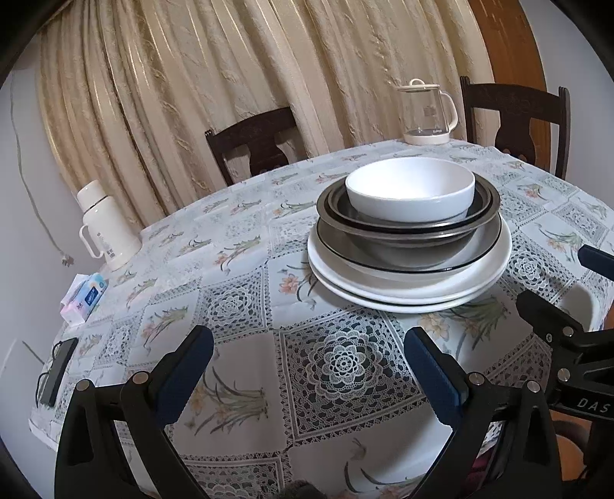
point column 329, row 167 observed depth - 56 cm
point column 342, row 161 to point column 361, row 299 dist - 52 cm
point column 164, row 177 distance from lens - 81 cm
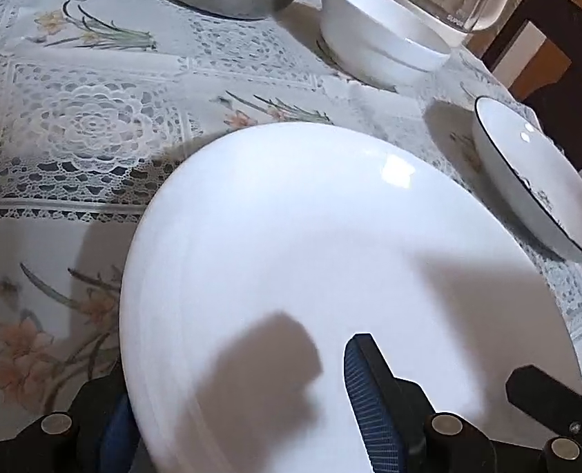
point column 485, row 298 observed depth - 20 cm
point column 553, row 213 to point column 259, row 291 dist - 33 cm
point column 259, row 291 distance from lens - 15 cm
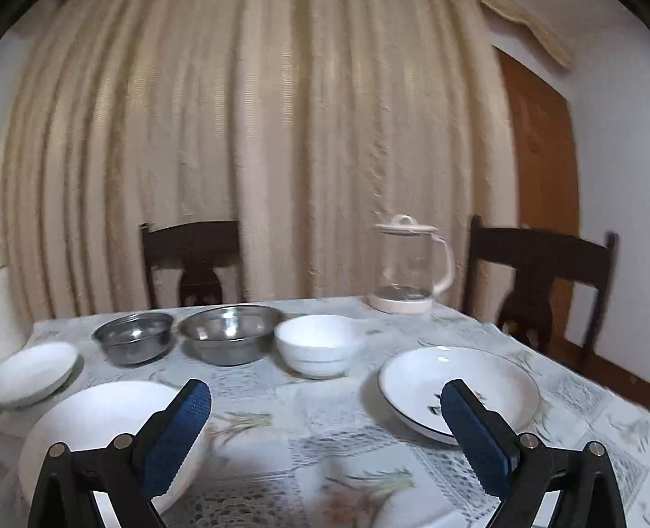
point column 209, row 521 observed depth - 12 cm
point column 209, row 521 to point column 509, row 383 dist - 33 cm
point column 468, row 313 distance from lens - 67 cm
